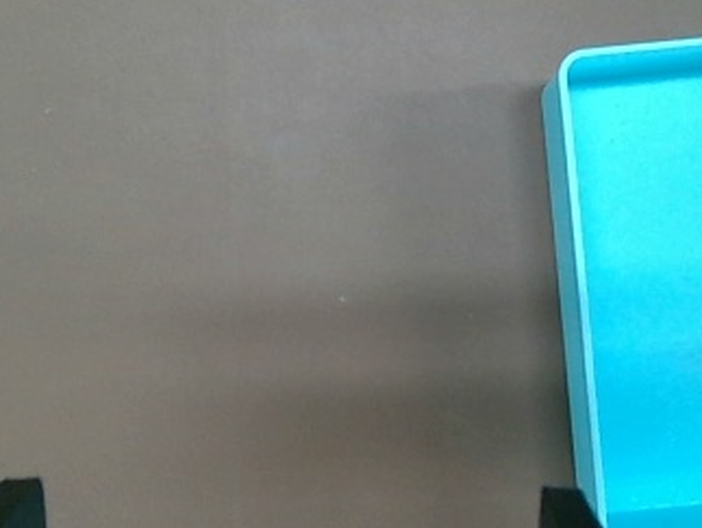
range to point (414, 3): 552 mm
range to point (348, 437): 590 mm
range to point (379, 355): 582 mm
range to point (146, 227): 576 mm
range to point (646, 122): 555 mm
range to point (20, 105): 568 mm
